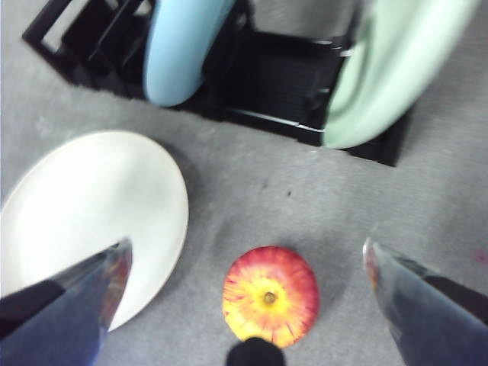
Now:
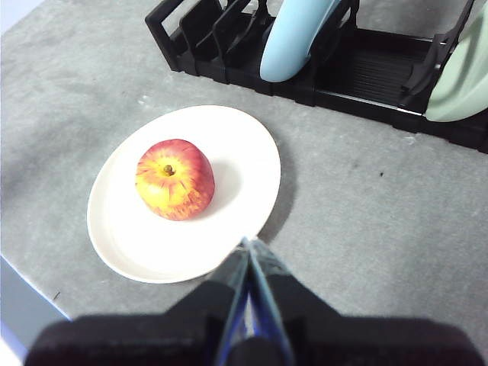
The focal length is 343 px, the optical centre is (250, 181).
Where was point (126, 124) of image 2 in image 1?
[24, 155]
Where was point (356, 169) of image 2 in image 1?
[265, 190]
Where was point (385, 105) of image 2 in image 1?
[287, 122]
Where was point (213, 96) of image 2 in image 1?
[115, 115]
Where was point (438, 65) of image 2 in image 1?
[326, 90]
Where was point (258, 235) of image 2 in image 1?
[173, 272]
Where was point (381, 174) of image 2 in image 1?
[289, 193]
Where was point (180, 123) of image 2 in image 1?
[80, 154]
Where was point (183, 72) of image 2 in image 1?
[81, 86]
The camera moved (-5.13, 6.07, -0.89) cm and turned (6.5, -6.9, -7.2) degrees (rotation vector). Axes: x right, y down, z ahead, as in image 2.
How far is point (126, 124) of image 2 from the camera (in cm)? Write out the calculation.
Match in image 1: (24, 155)
Lens distortion: small
Without the rotation = (24, 155) rotated by (-6.5, 6.9, 7.2) degrees = (82, 171)
Shift in y = 171 − 124 = 47 px
Pixels from centre = 171 − 181 = -10 px
Depth = (focal length × move down − pixels from centre × move ahead) / shift = (343 × 6.07 − (-10) × (-0.89)) / 47 = (2082.01 − 8.9) / 47 = 2073.11 / 47 = 44.1 cm
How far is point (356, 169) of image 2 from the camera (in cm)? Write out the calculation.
Match in image 1: (265, 190)
Lens distortion: small
Without the rotation = (265, 190) rotated by (-6.5, 6.9, 7.2) degrees = (303, 234)
Shift in y = 234 − 169 = 65 px
Pixels from centre = 234 − 181 = 53 px
Depth = (focal length × move down − pixels from centre × move ahead) / shift = (343 × 6.07 − 53 × (-0.89)) / 65 = (2082.01 − (-47.17)) / 65 = 2129.18 / 65 = 32.8 cm
